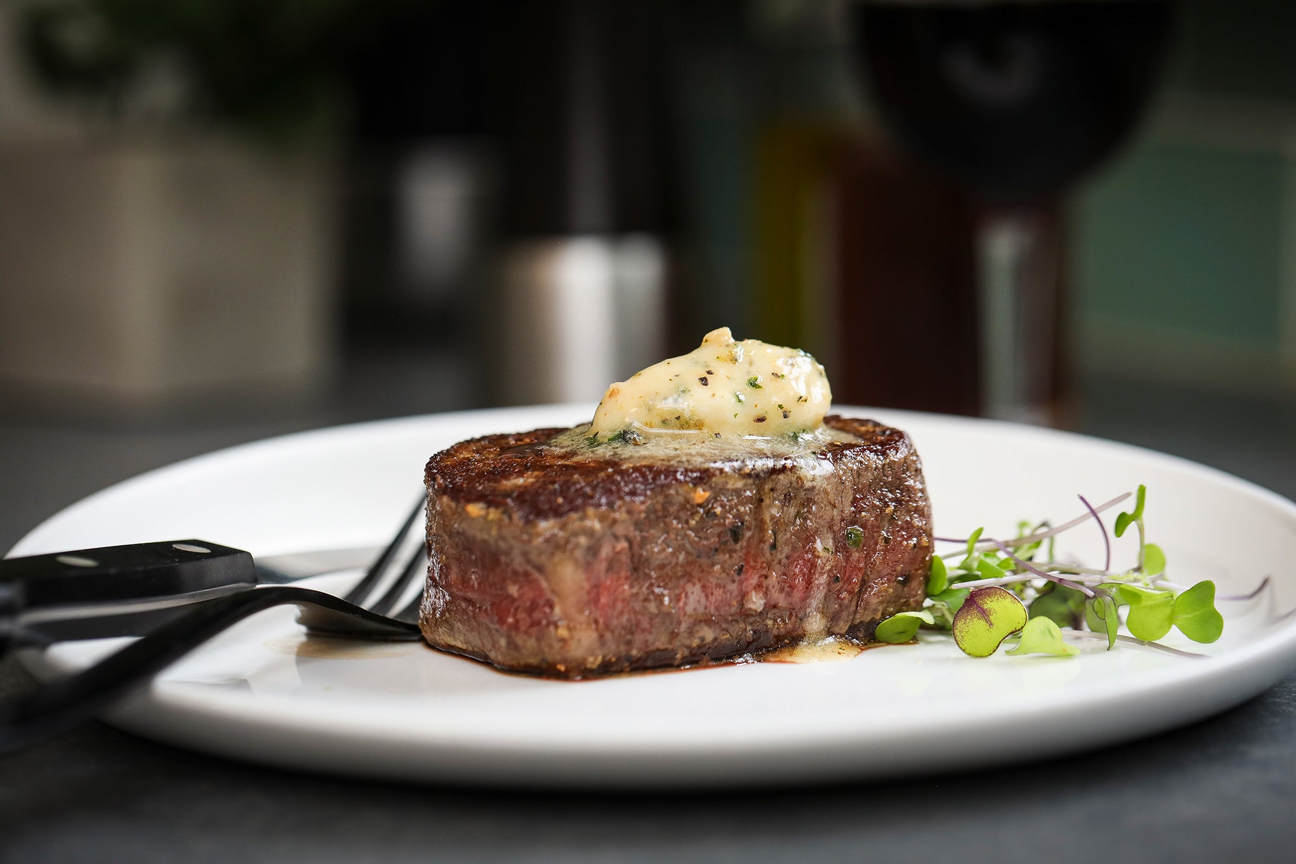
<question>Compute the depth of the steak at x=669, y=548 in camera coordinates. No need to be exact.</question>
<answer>34 cm.</answer>
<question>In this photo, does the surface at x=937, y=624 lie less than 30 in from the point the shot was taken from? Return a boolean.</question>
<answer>True</answer>
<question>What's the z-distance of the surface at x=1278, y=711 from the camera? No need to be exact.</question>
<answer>31 cm.</answer>
